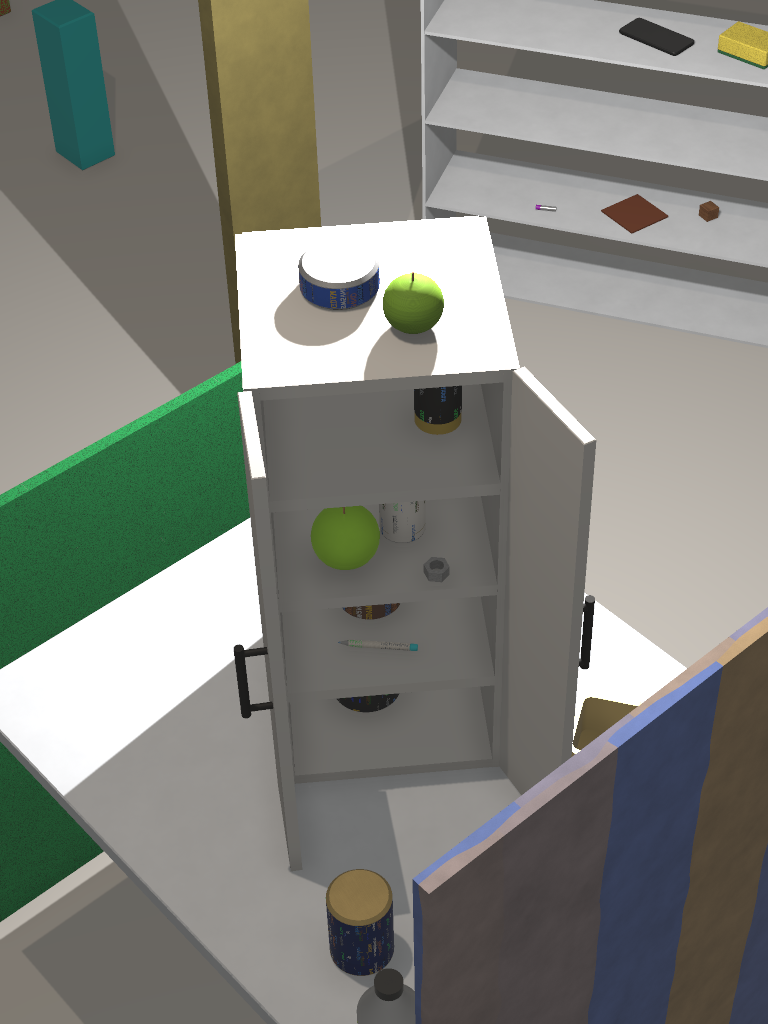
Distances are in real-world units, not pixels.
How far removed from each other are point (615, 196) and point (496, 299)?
214.7 cm

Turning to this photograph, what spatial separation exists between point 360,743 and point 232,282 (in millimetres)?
1302

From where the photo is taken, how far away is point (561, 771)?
1574 millimetres

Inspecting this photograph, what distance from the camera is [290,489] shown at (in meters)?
1.933

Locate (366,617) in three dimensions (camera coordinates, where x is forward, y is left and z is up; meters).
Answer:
(2.210, 0.021, -0.128)

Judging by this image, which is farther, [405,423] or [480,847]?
[405,423]

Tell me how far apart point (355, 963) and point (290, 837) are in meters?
0.167

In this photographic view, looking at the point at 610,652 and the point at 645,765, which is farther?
the point at 610,652

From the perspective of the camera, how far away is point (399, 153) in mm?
4495

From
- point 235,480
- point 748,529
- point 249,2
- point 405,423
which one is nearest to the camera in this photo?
point 405,423

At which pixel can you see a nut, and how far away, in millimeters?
(436, 565), 2058 millimeters

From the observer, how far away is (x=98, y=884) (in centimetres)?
297.0

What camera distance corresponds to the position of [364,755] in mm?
2267

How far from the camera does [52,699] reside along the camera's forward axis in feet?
7.762

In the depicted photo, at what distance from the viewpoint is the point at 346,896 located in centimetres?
200.9

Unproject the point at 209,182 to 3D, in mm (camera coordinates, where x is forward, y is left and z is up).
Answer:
(4422, 425, 802)

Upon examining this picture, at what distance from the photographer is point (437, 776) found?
2262mm

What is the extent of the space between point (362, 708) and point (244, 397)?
0.630 m
